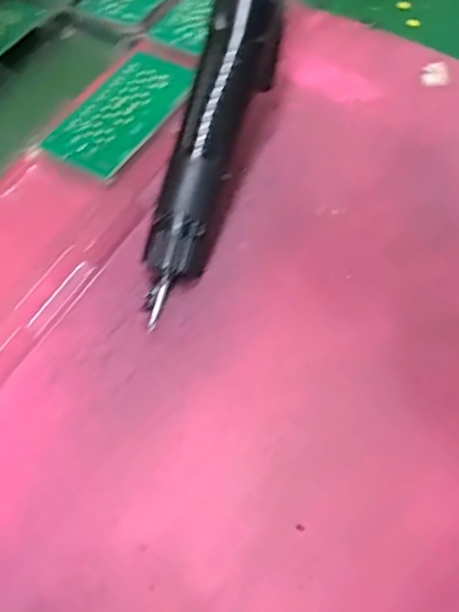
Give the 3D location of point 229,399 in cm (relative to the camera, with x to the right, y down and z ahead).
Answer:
(0.0, 4.8, 29.9)

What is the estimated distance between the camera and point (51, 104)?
0.379 meters

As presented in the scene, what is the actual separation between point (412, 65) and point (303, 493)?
29.0cm

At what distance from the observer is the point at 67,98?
0.381 m

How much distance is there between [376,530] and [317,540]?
27 millimetres

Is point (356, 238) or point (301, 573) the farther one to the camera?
point (356, 238)

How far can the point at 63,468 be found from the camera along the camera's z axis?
0.930 ft

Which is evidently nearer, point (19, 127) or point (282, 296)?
point (282, 296)

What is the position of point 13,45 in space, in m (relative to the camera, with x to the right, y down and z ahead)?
(-0.157, -0.189, 0.406)

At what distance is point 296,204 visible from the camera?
13.48 inches

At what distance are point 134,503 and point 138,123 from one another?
0.228m

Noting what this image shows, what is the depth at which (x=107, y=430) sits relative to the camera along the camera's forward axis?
29.3 cm

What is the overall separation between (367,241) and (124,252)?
0.460 ft

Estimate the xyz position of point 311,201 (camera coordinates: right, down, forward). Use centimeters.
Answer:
(4.9, -6.2, 34.3)

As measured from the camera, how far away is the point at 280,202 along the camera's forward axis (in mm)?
343

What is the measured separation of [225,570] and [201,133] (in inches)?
8.51

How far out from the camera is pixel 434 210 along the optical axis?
1.102ft

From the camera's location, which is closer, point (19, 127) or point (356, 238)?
point (356, 238)

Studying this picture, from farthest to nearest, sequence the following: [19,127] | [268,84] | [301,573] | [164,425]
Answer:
[19,127], [268,84], [164,425], [301,573]

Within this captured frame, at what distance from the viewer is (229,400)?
0.299 m

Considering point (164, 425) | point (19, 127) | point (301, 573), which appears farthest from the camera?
point (19, 127)

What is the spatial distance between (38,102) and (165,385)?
0.218m

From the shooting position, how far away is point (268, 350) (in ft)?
1.008
